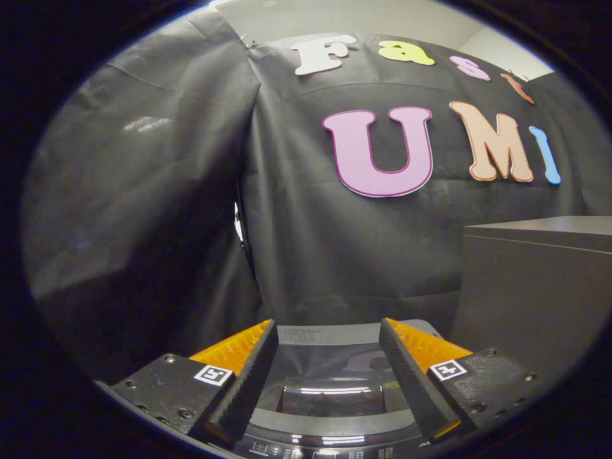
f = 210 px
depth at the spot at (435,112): 0.42m.
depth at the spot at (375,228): 0.52m.
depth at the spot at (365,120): 0.49m.
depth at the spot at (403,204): 0.50m.
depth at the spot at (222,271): 0.43m.
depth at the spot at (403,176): 0.48m.
